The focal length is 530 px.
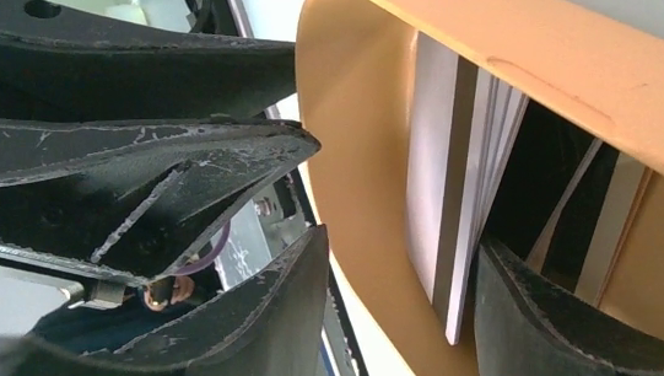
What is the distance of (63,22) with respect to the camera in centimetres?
16.7

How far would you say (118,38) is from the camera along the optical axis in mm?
166

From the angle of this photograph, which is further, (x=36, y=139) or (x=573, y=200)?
(x=36, y=139)

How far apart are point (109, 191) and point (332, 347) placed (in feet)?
0.844

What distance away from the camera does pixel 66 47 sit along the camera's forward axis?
0.163 metres

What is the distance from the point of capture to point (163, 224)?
0.180 metres

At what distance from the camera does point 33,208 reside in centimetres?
16.4

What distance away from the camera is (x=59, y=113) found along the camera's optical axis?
0.605ft

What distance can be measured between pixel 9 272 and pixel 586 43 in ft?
0.566

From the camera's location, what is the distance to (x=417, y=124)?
14.4cm

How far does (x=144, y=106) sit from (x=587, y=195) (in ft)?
0.460

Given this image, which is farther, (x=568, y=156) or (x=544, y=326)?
(x=568, y=156)

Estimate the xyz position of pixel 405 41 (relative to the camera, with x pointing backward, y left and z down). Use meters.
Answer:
(-0.152, -0.022, -0.043)

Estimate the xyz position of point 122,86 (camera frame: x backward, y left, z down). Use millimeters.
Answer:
(-175, 65, -32)

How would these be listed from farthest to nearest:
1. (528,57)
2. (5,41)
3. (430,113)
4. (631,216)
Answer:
(5,41) → (430,113) → (631,216) → (528,57)

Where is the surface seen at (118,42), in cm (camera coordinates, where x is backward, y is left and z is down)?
(-16.5, 6.2, -4.3)

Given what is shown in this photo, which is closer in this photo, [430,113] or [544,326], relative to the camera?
[544,326]

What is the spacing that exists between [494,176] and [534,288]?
0.028m

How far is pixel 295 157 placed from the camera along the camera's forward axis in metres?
0.155

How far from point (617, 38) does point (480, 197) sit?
1.83 inches

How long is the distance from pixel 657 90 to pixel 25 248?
6.45 inches

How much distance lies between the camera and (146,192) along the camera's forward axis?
0.165m

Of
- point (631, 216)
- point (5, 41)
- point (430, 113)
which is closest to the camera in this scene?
point (631, 216)
